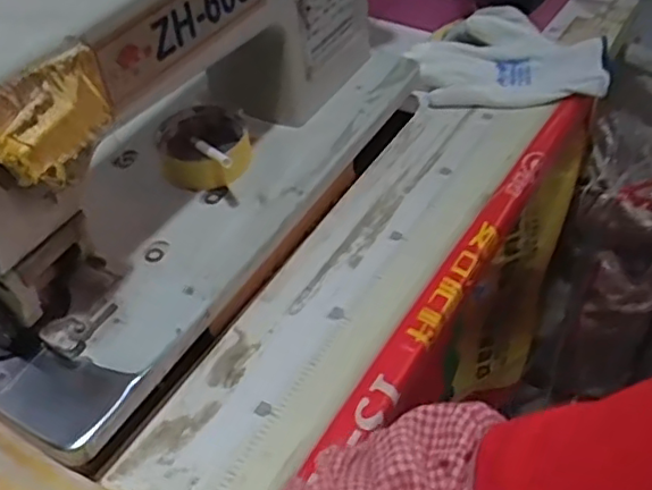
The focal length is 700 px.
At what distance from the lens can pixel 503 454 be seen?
29.0cm

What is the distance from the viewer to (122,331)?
49.1cm

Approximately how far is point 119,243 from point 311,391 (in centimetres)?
26.6

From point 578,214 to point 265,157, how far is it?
1.663ft

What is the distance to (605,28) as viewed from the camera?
857 millimetres

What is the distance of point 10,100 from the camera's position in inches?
14.78

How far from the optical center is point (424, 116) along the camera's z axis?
29.49 inches

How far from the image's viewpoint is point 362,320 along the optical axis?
1.837ft

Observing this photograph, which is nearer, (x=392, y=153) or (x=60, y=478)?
(x=60, y=478)

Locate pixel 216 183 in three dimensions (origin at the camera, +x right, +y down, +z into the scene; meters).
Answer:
(-0.092, -0.052, 0.583)

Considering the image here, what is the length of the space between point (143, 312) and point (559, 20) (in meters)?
0.644

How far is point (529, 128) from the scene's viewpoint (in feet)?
2.362

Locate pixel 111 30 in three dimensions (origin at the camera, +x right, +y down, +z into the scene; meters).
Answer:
(-0.127, -0.128, 0.413)

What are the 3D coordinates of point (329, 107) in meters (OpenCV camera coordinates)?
(0.004, -0.130, 0.654)

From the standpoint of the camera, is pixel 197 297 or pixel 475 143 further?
pixel 475 143

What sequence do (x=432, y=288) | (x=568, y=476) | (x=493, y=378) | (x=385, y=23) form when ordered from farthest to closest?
(x=493, y=378) > (x=385, y=23) > (x=432, y=288) > (x=568, y=476)

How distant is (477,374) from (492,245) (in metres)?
0.437

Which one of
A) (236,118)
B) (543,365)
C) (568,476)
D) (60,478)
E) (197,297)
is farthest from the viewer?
(543,365)

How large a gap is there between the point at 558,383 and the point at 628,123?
0.534 meters

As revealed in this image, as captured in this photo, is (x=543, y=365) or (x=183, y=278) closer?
(x=183, y=278)

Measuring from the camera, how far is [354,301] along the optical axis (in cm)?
57.4

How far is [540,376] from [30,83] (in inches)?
44.98

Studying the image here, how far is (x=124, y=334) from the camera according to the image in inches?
19.28
